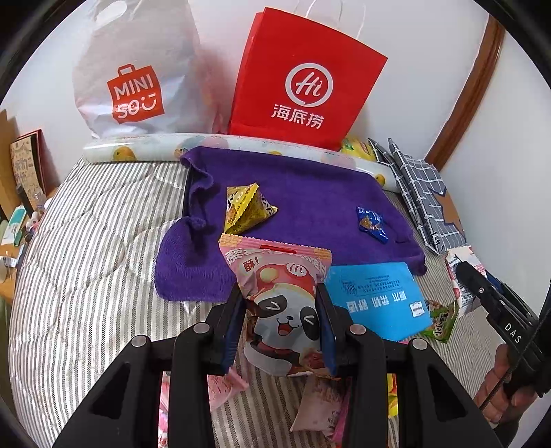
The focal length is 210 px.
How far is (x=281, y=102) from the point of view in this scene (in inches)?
12.33

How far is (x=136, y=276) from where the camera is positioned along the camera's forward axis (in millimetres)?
173

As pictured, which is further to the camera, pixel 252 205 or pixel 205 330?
pixel 252 205

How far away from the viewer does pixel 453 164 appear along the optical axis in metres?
0.53

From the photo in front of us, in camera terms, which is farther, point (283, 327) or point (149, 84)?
point (149, 84)

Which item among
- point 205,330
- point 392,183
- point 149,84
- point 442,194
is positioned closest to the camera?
point 205,330

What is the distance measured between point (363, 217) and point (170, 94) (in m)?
0.35

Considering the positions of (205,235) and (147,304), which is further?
(205,235)

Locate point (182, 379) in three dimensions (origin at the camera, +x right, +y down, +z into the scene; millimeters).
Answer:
(-29, 44, 48)

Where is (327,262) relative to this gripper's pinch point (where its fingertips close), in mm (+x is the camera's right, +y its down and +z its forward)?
(30, -17, 0)

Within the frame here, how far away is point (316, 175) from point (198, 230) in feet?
0.76

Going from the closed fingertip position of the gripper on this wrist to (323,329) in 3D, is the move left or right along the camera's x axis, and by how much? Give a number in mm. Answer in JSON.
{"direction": "right", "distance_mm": 19}

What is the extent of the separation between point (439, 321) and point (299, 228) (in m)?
0.23

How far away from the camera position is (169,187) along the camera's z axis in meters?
0.26

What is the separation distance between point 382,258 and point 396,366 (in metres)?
0.25

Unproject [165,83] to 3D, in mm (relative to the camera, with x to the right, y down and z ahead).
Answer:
(-160, -211, 209)

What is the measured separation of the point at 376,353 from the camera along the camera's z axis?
6.0cm

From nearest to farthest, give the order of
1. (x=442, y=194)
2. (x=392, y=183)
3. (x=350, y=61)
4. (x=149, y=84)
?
(x=149, y=84), (x=350, y=61), (x=392, y=183), (x=442, y=194)

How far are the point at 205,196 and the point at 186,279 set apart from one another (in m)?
0.12

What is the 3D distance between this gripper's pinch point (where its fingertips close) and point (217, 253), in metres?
0.11

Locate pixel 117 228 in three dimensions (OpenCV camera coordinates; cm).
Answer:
(-19.0, -0.7, 19.6)

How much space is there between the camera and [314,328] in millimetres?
86

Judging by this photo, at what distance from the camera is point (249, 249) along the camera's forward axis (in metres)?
0.12

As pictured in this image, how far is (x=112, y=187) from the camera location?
0.23 meters

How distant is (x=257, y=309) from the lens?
8.9 centimetres

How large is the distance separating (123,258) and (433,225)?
51.1cm

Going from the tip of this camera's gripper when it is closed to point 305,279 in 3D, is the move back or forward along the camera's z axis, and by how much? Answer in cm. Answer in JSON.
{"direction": "back", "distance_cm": 2.9}
